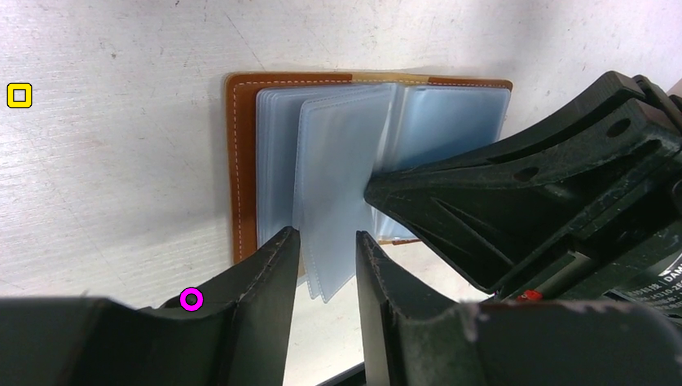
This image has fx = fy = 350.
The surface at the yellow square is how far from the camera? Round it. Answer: roughly 4 inches
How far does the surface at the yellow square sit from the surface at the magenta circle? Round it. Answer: roughly 4 inches
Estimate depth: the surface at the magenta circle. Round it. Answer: roughly 3 inches
